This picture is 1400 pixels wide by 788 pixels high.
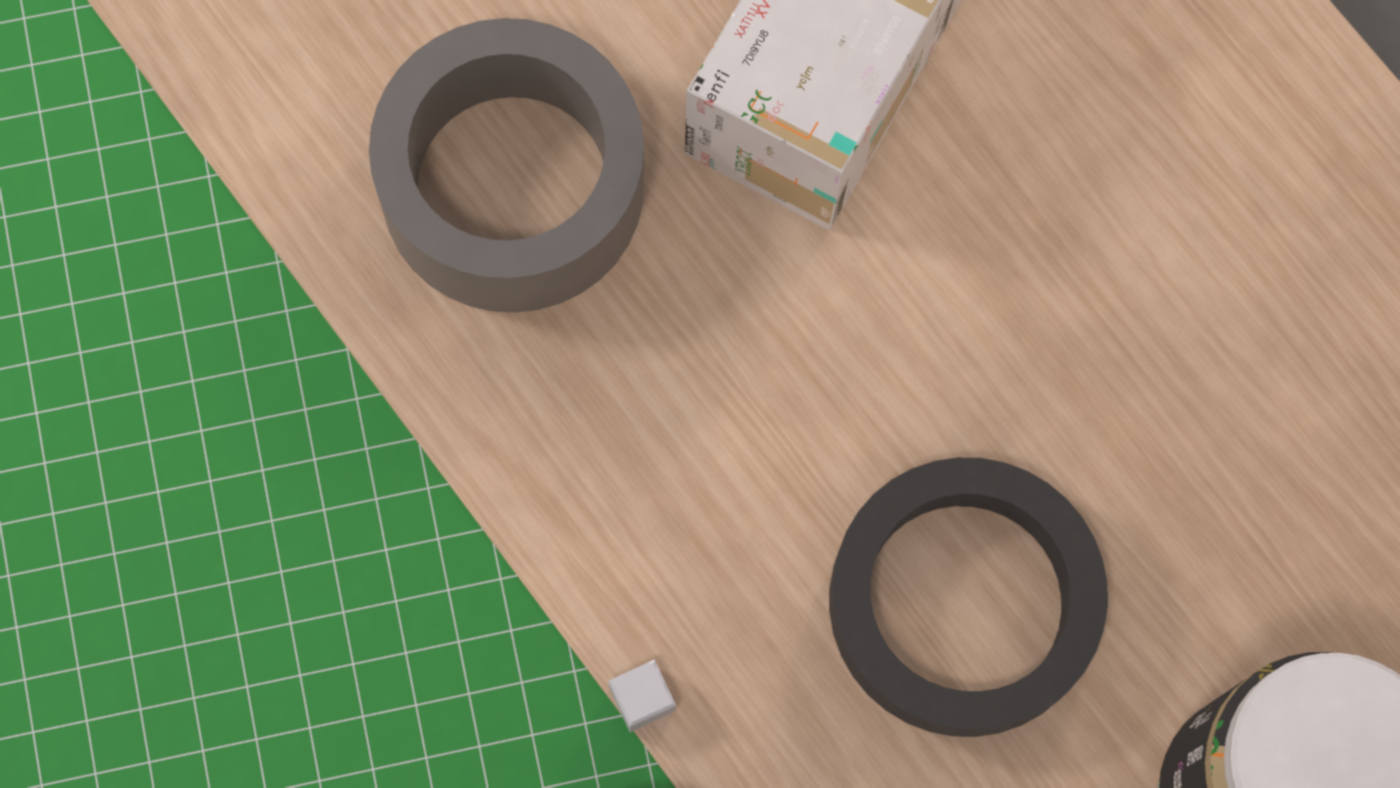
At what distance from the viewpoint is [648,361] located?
106.7 centimetres

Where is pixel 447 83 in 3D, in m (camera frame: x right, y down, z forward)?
(-0.099, -0.121, 1.054)

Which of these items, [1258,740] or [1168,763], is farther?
[1168,763]

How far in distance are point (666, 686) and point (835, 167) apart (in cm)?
20.6

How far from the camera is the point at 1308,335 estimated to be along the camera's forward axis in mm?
1075

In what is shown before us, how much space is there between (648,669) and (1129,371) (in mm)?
227

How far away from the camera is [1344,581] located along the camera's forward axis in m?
1.05

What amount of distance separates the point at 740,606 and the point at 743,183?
172 millimetres

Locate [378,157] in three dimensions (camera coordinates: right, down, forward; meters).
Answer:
(-0.124, -0.091, 1.036)

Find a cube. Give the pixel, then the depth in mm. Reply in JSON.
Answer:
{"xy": [642, 695], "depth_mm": 1015}

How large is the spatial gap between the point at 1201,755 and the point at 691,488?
22.9cm

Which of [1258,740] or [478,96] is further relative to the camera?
[478,96]

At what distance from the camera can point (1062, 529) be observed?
102.9cm

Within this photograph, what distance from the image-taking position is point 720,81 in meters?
1.02

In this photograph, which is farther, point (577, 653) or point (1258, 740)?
point (577, 653)

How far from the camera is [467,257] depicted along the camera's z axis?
102.7 centimetres

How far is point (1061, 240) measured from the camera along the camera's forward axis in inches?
42.63

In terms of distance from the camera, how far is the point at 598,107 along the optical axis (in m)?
1.04
